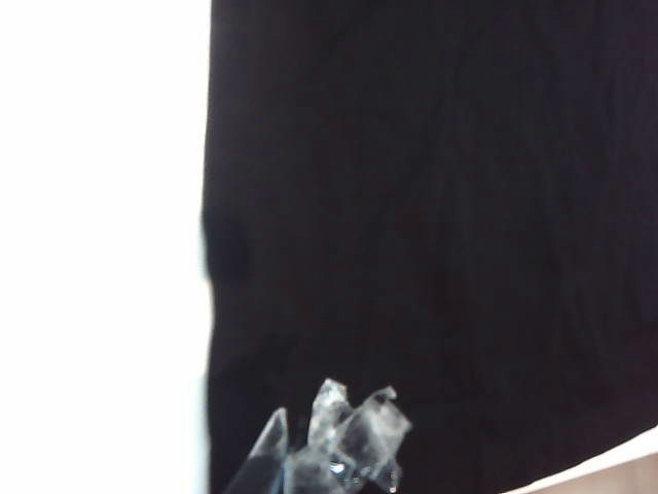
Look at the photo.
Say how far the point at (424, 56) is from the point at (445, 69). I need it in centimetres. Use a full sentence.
distance from the point at (424, 56) to the point at (445, 69) is roughly 1.4 centimetres
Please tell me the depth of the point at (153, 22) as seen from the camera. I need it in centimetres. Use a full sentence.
Looking through the camera, the point at (153, 22) is about 16.0 centimetres away.
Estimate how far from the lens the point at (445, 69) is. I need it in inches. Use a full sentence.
From the lens, the point at (445, 69) is about 9.3 inches away.
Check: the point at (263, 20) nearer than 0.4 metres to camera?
Yep.
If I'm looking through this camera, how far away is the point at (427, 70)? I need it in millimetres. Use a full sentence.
The estimated depth of the point at (427, 70) from the camera is 232 millimetres.
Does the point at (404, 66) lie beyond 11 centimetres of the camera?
Yep.
